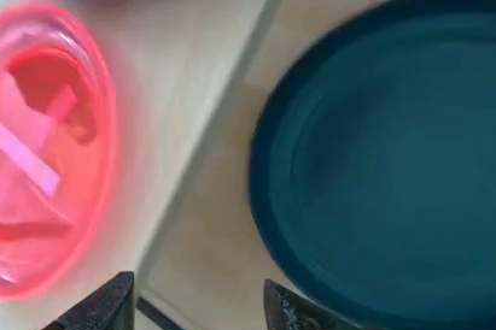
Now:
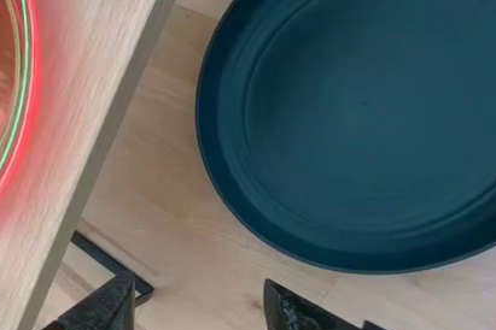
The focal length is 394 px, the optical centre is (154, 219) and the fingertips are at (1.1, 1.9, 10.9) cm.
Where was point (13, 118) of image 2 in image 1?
[93, 191]
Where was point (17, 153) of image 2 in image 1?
[93, 223]
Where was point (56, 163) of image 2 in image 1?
[127, 233]
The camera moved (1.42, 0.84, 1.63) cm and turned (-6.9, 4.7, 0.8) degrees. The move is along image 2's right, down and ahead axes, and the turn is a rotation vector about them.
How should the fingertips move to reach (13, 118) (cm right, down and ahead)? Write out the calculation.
In image 1: (93, 191)
Lens distortion: small
Without the rotation = (93, 191) rotated by (6.9, -4.7, -0.8) degrees = (57, 143)
Parallax in x = 57 - 13 = 44 px
Pixels from centre = 57 - 154 = -97 px
Depth = (focal length × move right - pixels from centre × move ahead) / parallax = (394 × 1.42 - (-97) × 1.63) / 44 = (559.48 - (-158.11)) / 44 = 717.59 / 44 = 16.3 cm
Right of the camera = (x - centre x) × depth / focal length = (13 - 154) × 16.3 / 394 = -5.8 cm
Down from the camera = (y - centre y) × depth / focal length = (118 - 219) × 16.3 / 394 = -4.2 cm
Offset = (right, down, depth) - fingertips = (-5.8, -4.2, 16.3) - (1.1, 1.9, 10.9) = (-6.9, -6.1, 5.4) cm
Between the fingers? no
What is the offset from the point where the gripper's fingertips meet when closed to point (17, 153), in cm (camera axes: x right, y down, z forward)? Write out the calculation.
In image 1: (93, 223)
Lens distortion: small
Without the rotation = (93, 223) rotated by (6.9, -4.7, -0.8) degrees = (59, 176)
Parallax in x = 59 - 17 = 42 px
Pixels from centre = 59 - 154 = -95 px
Depth = (focal length × move right - pixels from centre × move ahead) / parallax = (394 × 1.42 - (-95) × 1.63) / 42 = (559.48 - (-154.85)) / 42 = 714.33 / 42 = 17.0 cm
Right of the camera = (x - centre x) × depth / focal length = (17 - 154) × 17.0 / 394 = -5.9 cm
Down from the camera = (y - centre y) × depth / focal length = (153 - 219) × 17.0 / 394 = -2.8 cm
Offset = (right, down, depth) - fingertips = (-5.9, -2.8, 17.0) - (1.1, 1.9, 10.9) = (-7.0, -4.7, 6.1) cm
Between the fingers? no
